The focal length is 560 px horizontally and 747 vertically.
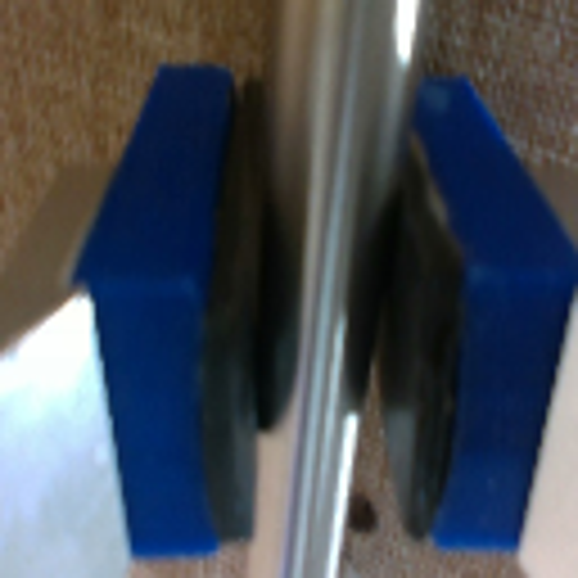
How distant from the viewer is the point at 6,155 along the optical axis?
235 mm

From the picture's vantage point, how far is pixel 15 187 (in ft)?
0.78

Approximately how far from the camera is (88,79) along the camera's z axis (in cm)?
22.7

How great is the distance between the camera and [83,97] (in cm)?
22.9

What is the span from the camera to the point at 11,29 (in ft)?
0.72
